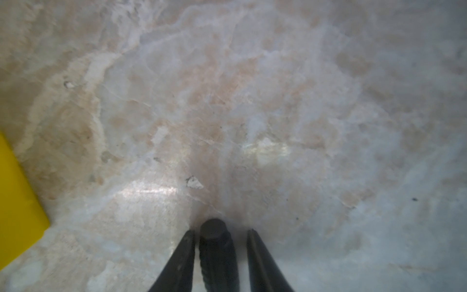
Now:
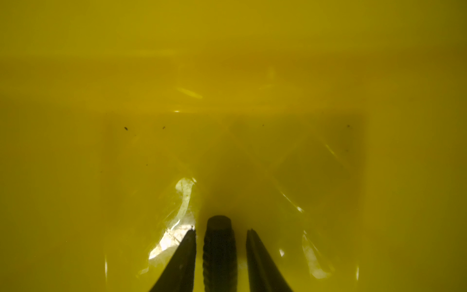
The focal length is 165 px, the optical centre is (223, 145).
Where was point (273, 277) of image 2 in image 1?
on the gripper
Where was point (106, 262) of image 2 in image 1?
out of view
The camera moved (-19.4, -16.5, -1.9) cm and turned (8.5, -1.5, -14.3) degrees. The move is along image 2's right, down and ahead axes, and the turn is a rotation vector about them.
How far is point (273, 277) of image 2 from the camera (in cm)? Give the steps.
Same point in image 1: it moves with the camera, so can't triangulate
Depth ~ 6.1 cm
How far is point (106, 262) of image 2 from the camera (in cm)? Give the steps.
Same point in image 1: out of view, so can't triangulate
Depth ~ 11.3 cm
